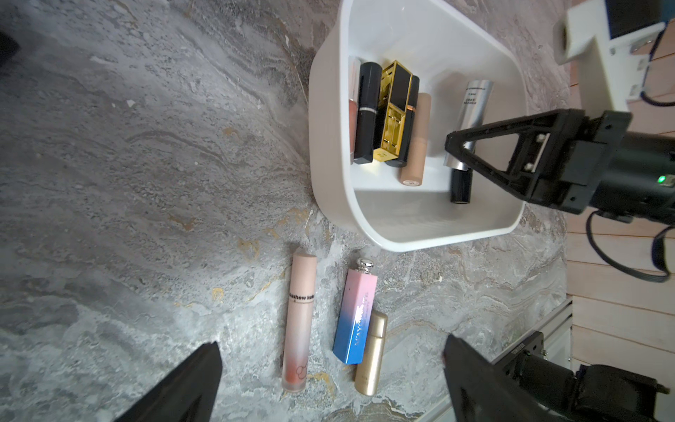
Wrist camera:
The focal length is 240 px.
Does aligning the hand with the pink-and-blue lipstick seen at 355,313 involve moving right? Yep
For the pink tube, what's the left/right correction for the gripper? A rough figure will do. 2 centimetres left
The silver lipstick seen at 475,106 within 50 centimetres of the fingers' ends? Yep
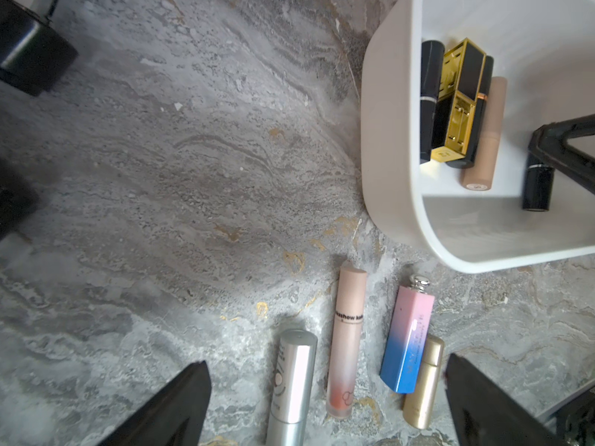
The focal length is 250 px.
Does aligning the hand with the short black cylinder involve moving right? Yep
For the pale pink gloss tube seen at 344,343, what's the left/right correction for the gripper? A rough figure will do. 1 centimetre right
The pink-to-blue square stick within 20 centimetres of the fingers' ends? Yep
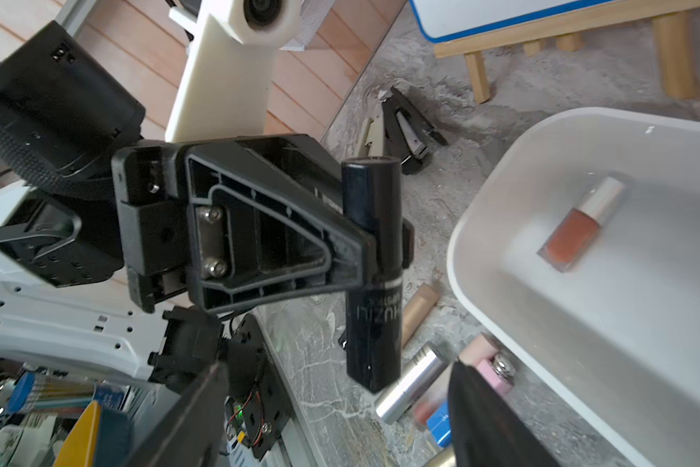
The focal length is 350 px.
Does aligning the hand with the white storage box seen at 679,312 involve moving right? Yep
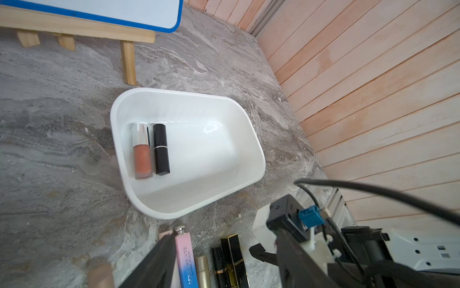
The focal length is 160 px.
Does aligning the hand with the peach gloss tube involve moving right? Nope
